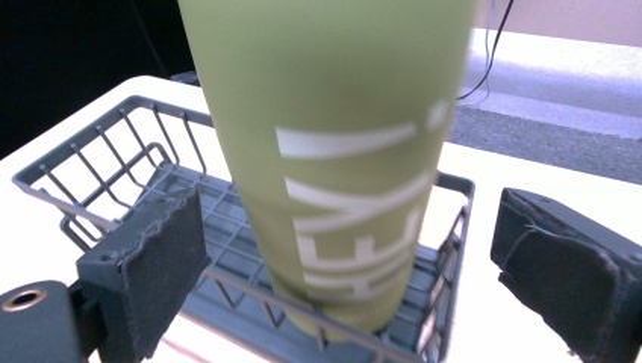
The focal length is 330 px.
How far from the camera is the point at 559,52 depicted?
119.1cm

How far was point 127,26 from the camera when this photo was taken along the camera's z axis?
1.09 meters

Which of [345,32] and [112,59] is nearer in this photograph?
[345,32]

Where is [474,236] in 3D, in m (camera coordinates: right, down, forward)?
(0.121, 0.044, 0.256)

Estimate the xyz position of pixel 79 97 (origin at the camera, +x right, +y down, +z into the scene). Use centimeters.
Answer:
(-75.2, -26.1, 101.9)

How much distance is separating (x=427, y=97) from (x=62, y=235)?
33.3 cm

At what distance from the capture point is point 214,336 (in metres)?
0.22

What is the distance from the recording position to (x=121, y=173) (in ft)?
0.78

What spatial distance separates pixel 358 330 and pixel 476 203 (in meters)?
0.20

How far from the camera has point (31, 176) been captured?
18.2 centimetres

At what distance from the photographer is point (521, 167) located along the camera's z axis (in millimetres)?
304

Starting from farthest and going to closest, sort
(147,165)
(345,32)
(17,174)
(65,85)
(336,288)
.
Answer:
(65,85) → (147,165) → (17,174) → (336,288) → (345,32)

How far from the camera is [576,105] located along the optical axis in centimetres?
130.0

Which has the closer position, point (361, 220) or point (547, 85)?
point (361, 220)

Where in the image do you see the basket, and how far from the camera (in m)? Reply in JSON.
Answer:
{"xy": [114, 174], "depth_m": 0.236}

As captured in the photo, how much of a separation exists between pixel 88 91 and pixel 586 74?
1742 millimetres

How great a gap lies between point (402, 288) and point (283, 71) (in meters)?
0.11

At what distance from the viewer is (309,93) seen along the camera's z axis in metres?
0.06
